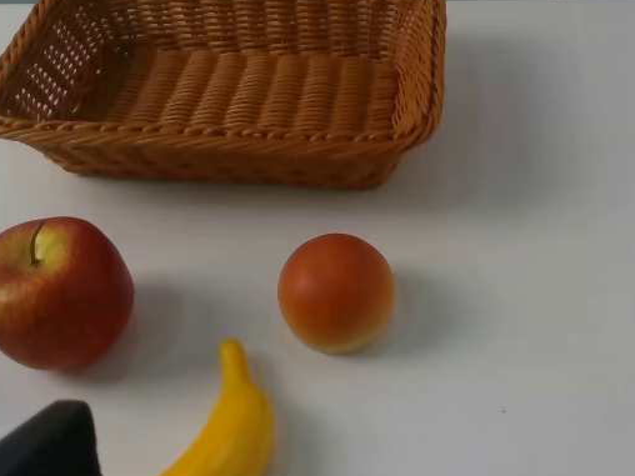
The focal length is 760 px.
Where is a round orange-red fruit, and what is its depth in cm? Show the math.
Location: (336, 291)
Opposite edges: (336, 234), (336, 354)
Apparent size = 354 - 234 = 120 px
Actual size ≈ 6.6 cm
Depth = focal length · actual size / apparent size = 760 · 6.6 / 120 = 41.8 cm
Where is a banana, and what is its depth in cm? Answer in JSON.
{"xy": [211, 455], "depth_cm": 35.6}
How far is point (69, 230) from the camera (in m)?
0.40
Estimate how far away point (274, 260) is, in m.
0.48
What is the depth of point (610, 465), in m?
0.39
